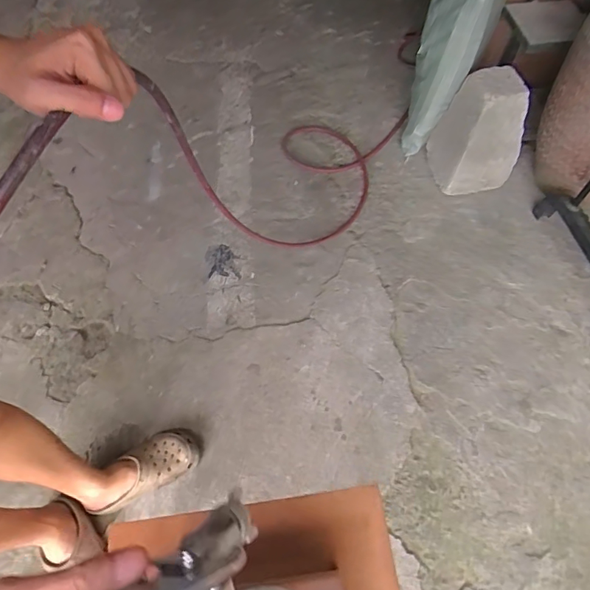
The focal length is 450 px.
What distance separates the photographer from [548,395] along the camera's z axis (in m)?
1.085

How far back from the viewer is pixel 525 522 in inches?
37.26

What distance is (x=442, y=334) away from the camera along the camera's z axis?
1173mm

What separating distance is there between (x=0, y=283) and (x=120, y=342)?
413 millimetres

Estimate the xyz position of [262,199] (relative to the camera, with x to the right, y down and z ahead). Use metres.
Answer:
(-0.103, -0.302, 1.432)

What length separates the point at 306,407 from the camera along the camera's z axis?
108.0 cm

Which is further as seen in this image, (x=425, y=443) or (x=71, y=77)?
(x=425, y=443)

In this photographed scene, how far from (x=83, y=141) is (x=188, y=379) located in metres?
0.944

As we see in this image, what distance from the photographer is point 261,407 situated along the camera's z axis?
106.2 cm

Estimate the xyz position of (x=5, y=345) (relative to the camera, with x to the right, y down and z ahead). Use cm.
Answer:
(-74.7, 13.1, 116.9)

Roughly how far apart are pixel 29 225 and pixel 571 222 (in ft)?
5.032

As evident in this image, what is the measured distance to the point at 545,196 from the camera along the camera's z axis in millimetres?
1345

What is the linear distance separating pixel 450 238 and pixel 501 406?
494mm

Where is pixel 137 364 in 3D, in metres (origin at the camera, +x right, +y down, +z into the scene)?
(-0.396, 0.175, 1.136)

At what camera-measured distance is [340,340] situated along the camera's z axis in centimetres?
116.3

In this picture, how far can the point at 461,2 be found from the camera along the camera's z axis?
1.137 metres

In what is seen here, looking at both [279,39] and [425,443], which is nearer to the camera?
[425,443]

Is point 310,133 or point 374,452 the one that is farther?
point 310,133

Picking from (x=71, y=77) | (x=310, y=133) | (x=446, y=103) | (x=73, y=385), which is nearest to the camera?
(x=71, y=77)

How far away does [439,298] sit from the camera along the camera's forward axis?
1.220m

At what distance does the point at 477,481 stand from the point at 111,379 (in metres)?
0.894

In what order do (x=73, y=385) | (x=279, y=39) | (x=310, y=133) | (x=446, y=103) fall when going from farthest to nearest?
(x=279, y=39), (x=310, y=133), (x=446, y=103), (x=73, y=385)

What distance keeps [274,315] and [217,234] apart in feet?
1.039
